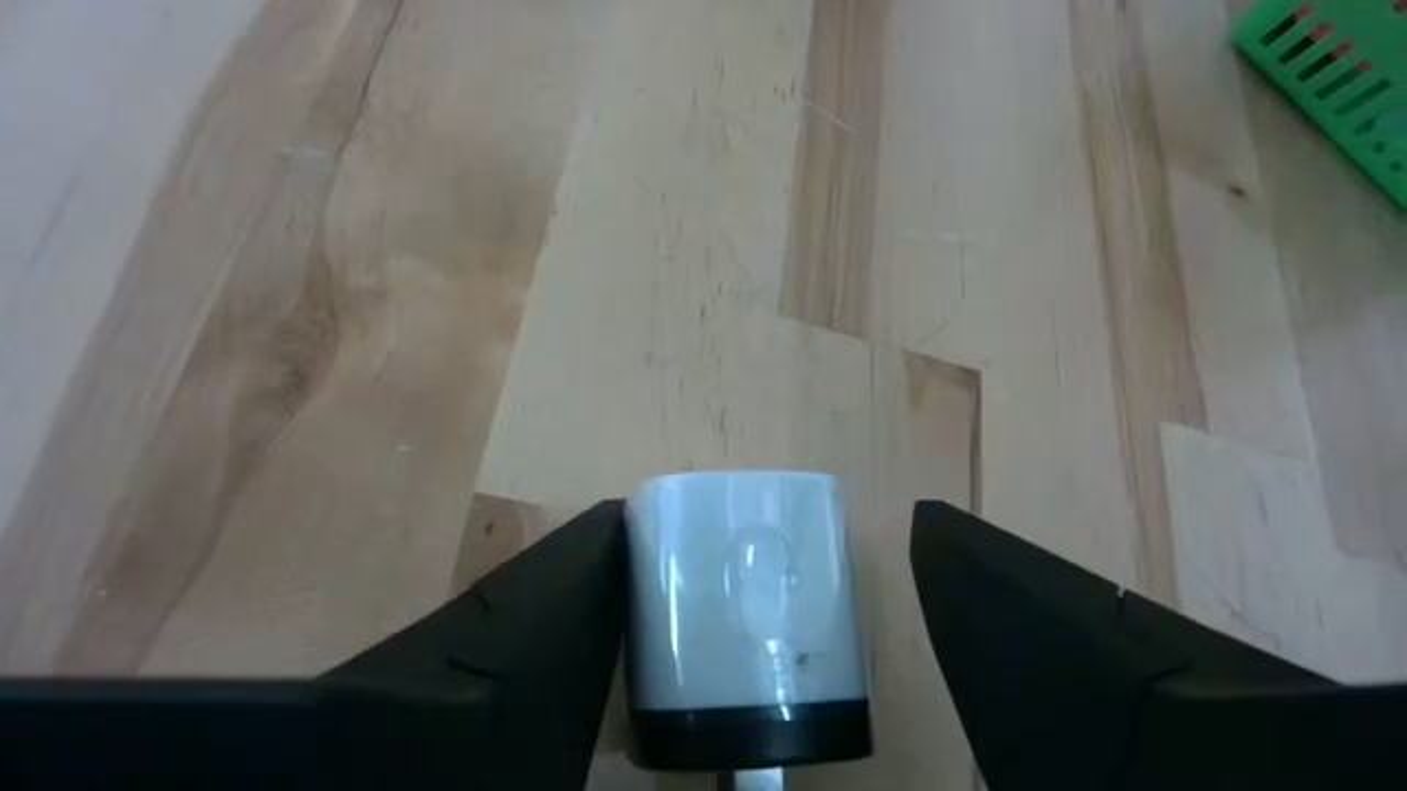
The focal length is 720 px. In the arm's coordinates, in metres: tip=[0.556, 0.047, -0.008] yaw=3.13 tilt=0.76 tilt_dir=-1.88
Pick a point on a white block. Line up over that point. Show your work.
White block: pixel (735, 598)
Going straight down, the gripper lands at: (775, 526)
Offset right in the picture ≈ -0.012 m
Offset up in the picture ≈ -0.013 m
Picture right, in the arm's axes = (cos(yaw), sin(yaw)) = (cos(3.13), sin(3.13)) = (-1.000, 0.012)
Picture up, in the arm's axes = (-sin(yaw), cos(yaw)) = (-0.012, -1.000)
Move = offset right * picture right + offset up * picture up = -0.012 * (-1.000, 0.012) + (-0.013) * (-0.012, -1.000) = (0.012, 0.013) m
Goal = tip + move = (0.556, 0.047) + (0.012, 0.013) = (0.568, 0.060) m
Length of the move = sqrt(0.012^2 + 0.013^2) = 0.018 m
Lined up before moving (within 0.02 m)? 0.018 < 0.02, so yes
